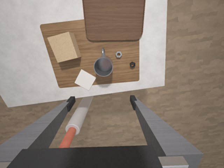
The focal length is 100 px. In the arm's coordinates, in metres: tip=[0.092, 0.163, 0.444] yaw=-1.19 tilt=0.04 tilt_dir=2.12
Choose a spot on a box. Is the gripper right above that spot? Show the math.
Box: at (64, 47)
Where the gripper would land: (109, 63)
Offset right in the image ≈ -0.187 m
Offset up in the image ≈ 0.075 m
Image right, in the arm's axes = (cos(yaw), sin(yaw)) = (cos(-1.19), sin(-1.19)) = (0.372, -0.928)
Image up, in the arm's axes = (-sin(yaw), cos(yaw)) = (0.928, 0.372)
Move = offset right * image right + offset up * image up = -0.187 * (0.372, -0.928) + 0.075 * (0.928, 0.372) = (0.000, 0.201) m
New position = tip + move = (0.092, 0.163) + (0.000, 0.201) = (0.092, 0.364) m
Length of the move = sqrt(0.000^2 + 0.201^2) = 0.201 m
Lined up (within 0.02 m)? 0.201 >= 0.02, so no
